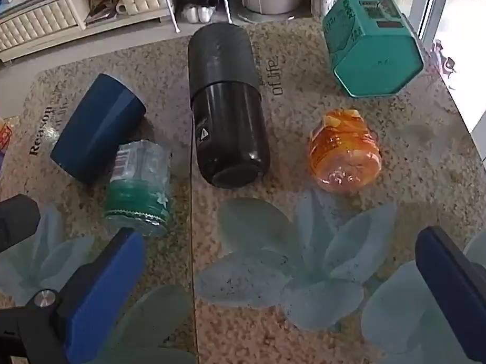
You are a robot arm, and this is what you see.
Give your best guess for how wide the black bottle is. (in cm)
6.7
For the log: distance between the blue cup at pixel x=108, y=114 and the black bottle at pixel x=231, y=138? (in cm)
15.1
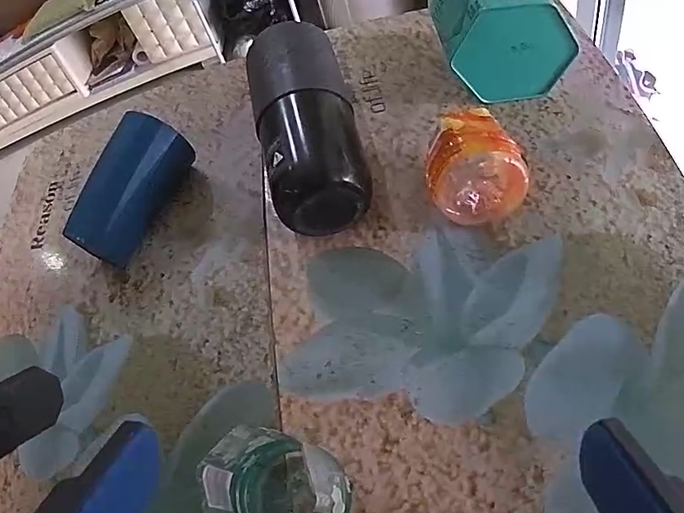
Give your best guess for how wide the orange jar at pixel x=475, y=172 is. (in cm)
6.2
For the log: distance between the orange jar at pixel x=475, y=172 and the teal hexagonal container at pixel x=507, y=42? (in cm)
12.5
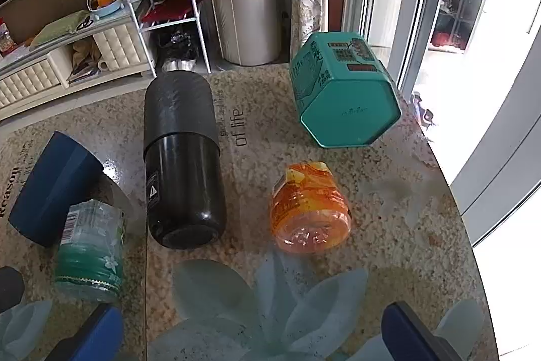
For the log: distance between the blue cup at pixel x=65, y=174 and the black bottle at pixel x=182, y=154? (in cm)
14.1
